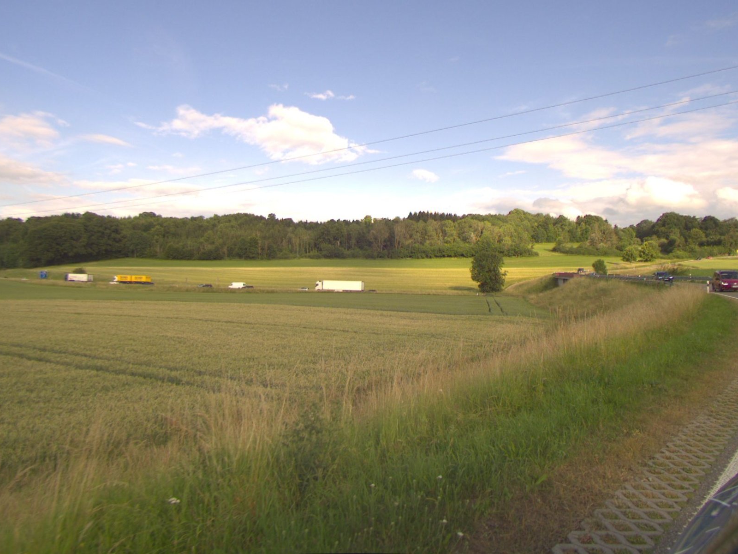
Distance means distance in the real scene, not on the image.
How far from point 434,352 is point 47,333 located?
26.3 metres

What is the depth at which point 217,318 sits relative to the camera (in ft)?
153

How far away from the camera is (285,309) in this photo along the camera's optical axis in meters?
64.1

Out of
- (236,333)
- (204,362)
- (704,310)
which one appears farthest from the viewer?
(236,333)

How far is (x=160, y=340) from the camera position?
2924 centimetres

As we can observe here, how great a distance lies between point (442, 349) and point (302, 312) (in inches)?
1269

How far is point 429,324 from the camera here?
161 ft

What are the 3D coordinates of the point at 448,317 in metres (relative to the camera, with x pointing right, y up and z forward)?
(10.28, -5.05, 59.74)

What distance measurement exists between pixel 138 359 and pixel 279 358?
7.20 meters

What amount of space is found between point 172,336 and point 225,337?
11.4 ft

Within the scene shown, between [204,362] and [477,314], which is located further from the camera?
[477,314]

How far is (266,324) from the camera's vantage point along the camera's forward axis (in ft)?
134

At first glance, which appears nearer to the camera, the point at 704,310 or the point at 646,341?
the point at 646,341

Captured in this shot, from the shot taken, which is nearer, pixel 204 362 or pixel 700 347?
pixel 700 347

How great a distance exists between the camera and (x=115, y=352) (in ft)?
80.7

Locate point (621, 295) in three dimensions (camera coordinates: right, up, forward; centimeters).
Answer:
(3073, -215, 5651)

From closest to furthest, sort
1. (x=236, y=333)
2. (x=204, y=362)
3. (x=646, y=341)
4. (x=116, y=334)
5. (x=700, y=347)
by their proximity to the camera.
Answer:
(x=700, y=347), (x=646, y=341), (x=204, y=362), (x=116, y=334), (x=236, y=333)

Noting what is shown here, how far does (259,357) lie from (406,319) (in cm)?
3335

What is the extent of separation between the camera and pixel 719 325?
13181 millimetres

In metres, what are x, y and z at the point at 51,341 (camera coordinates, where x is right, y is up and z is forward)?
(-18.91, -3.69, 26.80)

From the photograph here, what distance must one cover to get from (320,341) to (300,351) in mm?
4133

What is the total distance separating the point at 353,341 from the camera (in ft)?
108

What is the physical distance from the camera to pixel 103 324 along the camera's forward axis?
37412mm
